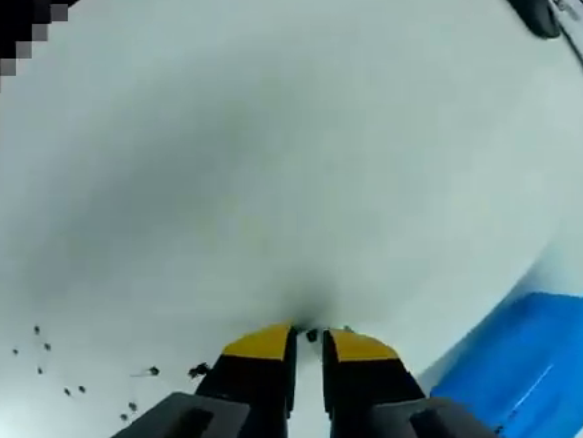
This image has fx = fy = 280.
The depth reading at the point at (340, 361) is 8.2 cm.
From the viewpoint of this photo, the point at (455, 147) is 13.3 cm away.
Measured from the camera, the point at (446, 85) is 13.4 cm away.
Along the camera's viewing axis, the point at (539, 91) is 14.0 cm out.
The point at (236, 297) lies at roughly 12.4 cm from the camera.
